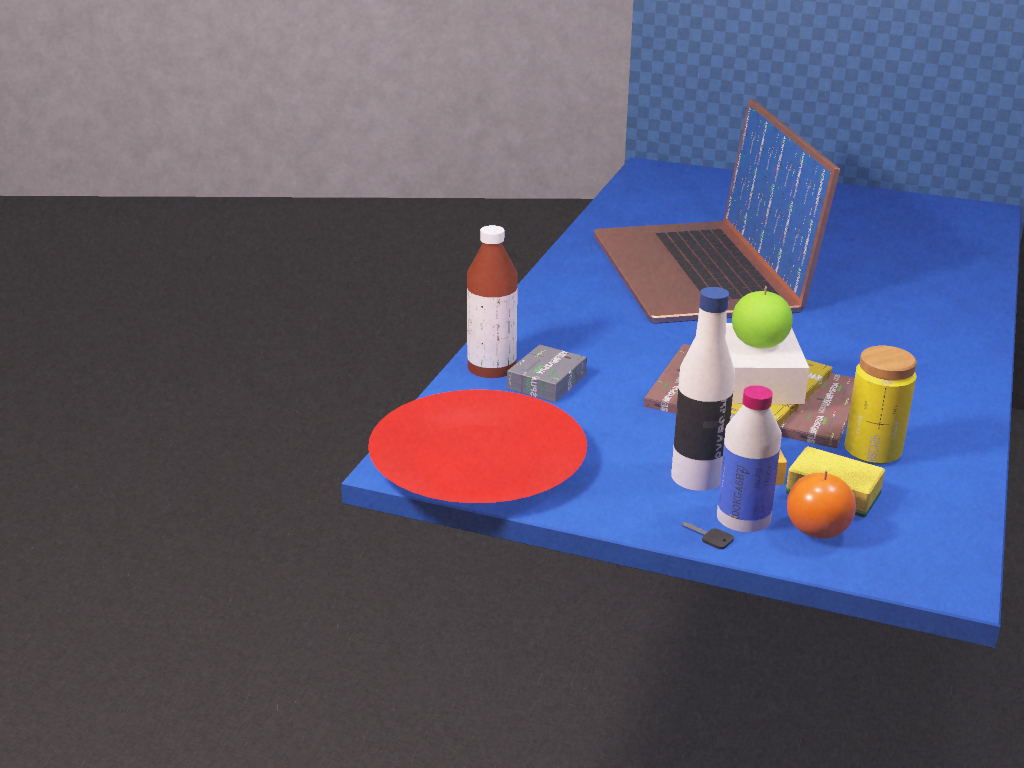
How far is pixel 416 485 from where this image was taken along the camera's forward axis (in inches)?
56.36

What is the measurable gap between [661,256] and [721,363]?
0.652 m

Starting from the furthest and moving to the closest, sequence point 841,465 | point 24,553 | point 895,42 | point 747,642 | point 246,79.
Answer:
point 246,79 > point 24,553 > point 747,642 > point 895,42 > point 841,465

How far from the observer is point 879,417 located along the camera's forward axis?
1.474 metres

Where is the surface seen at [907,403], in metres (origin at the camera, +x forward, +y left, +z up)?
(1.472, -0.450, -0.022)

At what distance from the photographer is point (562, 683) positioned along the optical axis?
7.476 ft

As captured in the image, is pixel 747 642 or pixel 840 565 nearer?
pixel 840 565

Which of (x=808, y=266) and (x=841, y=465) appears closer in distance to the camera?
(x=841, y=465)

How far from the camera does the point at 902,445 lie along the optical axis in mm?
1505

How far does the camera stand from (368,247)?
401.4 cm

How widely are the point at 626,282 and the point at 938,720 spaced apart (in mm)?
954

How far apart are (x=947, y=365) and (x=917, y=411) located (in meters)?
0.146

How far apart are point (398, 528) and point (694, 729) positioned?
79.5 cm

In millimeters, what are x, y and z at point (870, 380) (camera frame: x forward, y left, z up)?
(1462, -405, 4)

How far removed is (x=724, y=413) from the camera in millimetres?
1416

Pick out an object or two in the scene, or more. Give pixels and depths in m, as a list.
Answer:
- bottle [704,398]: 1.400 m
- plate [477,446]: 1.527 m

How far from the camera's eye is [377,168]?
4.349 meters

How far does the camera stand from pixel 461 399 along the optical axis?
1.596 meters
